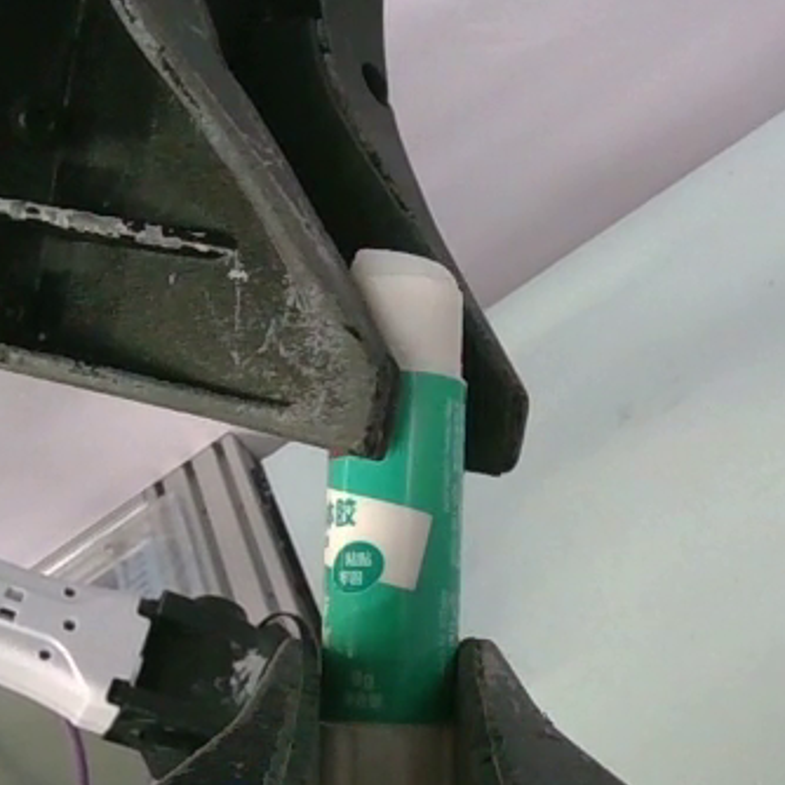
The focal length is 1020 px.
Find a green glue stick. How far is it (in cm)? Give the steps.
Pixel: (393, 499)
Endpoints: (328, 533), (459, 536)
Apparent span = sqrt((459 - 328)^2 + (536 - 533)^2) = 131 px
Physical span: about 1.8 cm
Depth = focal length * physical span / apparent span = 1020 * 1.8 / 131 = 14.0 cm
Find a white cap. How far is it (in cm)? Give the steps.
Pixel: (414, 299)
Endpoints: (407, 255), (407, 370)
Apparent span = 370 - 255 = 115 px
Physical span: about 1.6 cm
Depth = focal length * physical span / apparent span = 1020 * 1.6 / 115 = 14.2 cm
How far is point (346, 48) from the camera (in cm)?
17.4
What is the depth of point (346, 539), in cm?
13.6
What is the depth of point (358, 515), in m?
0.135
